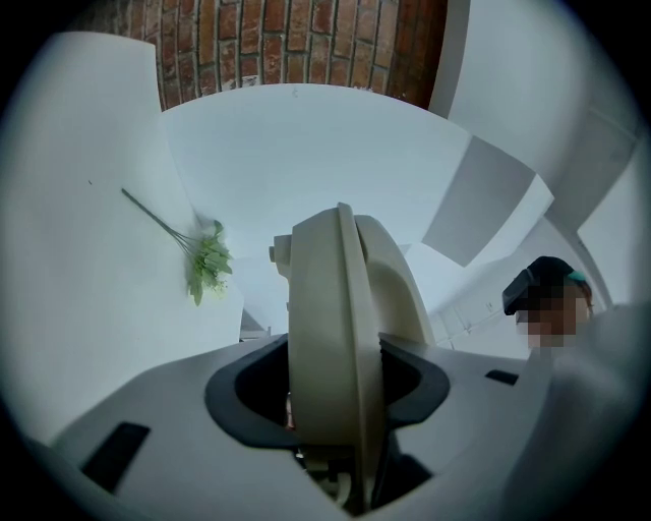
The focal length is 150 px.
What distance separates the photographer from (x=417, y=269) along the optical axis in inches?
28.59

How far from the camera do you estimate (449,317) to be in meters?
1.723

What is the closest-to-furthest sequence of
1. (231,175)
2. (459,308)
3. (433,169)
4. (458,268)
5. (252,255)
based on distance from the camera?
(231,175) < (433,169) < (252,255) < (458,268) < (459,308)

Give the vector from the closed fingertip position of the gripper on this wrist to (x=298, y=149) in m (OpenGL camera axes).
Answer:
(-0.057, 0.260, -0.141)

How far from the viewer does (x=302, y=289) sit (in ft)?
0.311

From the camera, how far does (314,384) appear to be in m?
0.067

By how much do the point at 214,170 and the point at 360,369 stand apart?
0.378m

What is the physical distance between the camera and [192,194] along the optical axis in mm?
263

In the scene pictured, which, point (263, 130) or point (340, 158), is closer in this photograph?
point (263, 130)

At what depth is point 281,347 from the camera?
0.272 ft

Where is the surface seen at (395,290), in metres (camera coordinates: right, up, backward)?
(0.053, -0.024, -0.108)

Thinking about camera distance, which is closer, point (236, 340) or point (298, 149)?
point (298, 149)

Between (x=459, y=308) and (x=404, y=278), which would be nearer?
(x=404, y=278)

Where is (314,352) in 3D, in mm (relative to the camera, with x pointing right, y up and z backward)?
(-5, -51, -76)

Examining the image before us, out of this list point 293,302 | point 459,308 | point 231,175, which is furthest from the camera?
point 459,308

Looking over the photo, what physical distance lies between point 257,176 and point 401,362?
1.149 feet

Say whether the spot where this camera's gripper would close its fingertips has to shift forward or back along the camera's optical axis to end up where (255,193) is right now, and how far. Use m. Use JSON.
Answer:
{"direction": "forward", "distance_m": 0.191}

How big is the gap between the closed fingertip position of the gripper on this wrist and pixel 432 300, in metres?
1.626

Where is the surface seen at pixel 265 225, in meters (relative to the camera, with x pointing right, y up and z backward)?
(-0.147, 0.083, -0.366)

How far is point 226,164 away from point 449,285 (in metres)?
1.541

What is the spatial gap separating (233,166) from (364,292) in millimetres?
327

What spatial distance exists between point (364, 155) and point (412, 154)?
11.6cm

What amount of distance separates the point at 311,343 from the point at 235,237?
0.389 metres

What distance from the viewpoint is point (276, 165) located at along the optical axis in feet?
0.874

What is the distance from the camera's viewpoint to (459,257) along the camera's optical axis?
1.432 ft

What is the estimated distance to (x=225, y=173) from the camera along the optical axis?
0.254 metres

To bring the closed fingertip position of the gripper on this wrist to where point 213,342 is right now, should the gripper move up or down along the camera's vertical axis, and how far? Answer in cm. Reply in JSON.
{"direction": "down", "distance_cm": 16.2}
